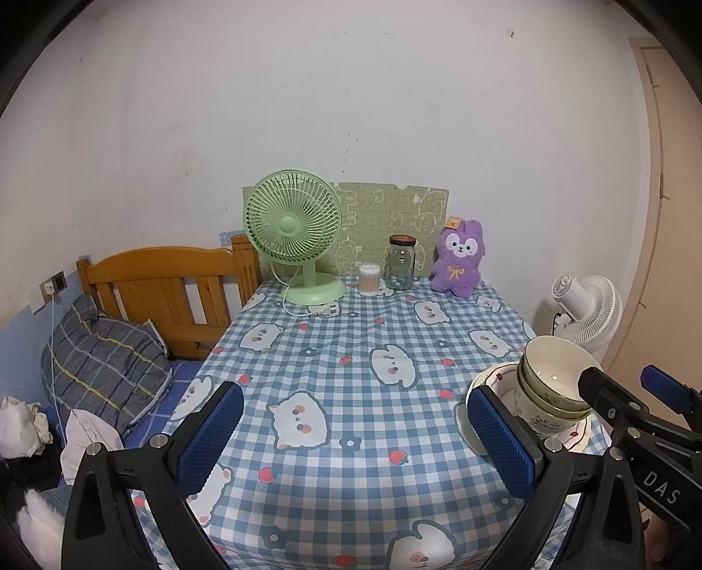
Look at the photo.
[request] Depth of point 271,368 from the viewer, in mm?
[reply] 447 mm.
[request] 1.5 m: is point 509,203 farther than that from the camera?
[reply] No.
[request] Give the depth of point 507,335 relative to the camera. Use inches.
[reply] 21.3 in.
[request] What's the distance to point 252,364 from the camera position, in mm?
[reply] 452 mm.
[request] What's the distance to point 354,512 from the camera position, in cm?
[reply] 23.4 cm.
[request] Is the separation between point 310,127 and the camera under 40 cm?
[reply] No.
